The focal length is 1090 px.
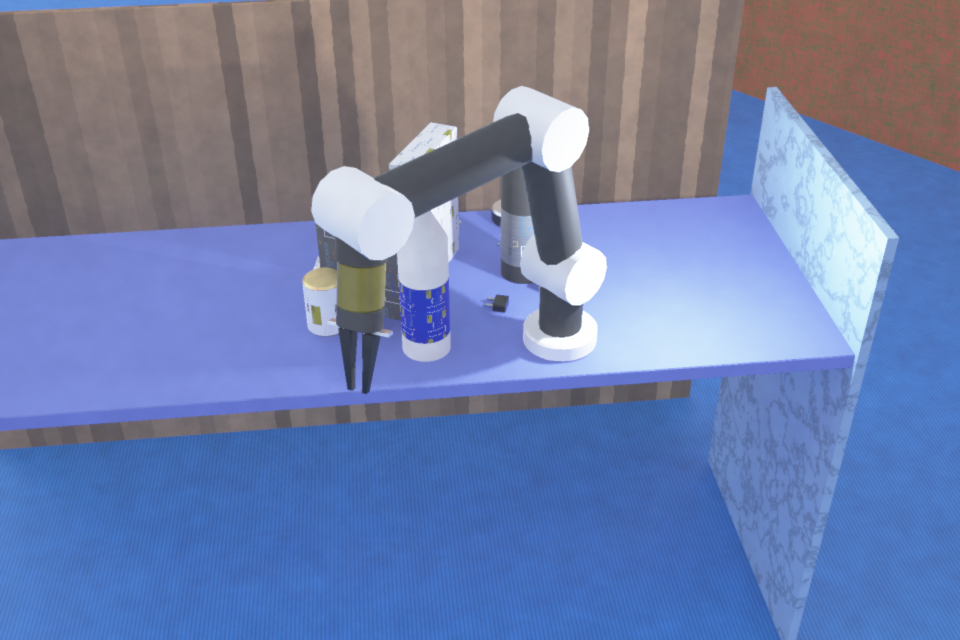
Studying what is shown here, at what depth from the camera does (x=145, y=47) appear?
2.379m

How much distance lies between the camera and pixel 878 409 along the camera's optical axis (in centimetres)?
310.0

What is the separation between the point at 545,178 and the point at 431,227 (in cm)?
21.9

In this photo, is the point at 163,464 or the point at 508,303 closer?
the point at 508,303

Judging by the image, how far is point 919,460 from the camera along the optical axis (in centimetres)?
292.8

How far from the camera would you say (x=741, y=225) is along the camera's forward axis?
2.332 m

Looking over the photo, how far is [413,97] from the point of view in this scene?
99.04 inches

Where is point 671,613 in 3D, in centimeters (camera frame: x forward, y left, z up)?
(251.6, -44.4, -68.0)

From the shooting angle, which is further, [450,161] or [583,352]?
[583,352]

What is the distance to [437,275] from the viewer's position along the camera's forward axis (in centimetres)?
185.3

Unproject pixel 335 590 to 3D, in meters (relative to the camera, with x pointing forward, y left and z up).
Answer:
(2.576, 0.343, -0.642)

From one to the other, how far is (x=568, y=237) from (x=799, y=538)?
934 millimetres

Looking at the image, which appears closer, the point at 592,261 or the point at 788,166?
the point at 592,261

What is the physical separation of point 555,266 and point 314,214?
464 mm

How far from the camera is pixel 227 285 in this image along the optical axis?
2155 millimetres

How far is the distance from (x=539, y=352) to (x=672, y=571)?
3.073ft

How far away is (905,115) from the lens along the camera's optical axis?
4331mm
